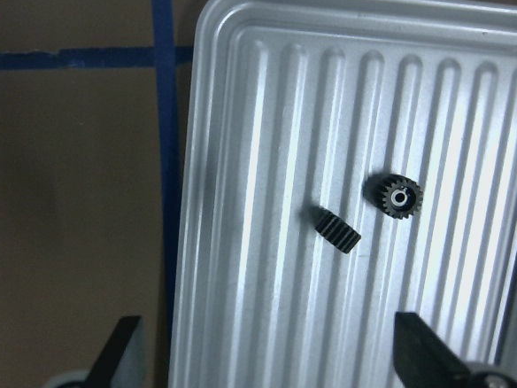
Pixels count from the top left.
1. What forward distance along the tool axis separates the fingertips from the bearing gear near (x=397, y=195)?
60 millimetres
2. Looking at the gripper, is the bearing gear near (x=397, y=195) off to its left or its right?
Right
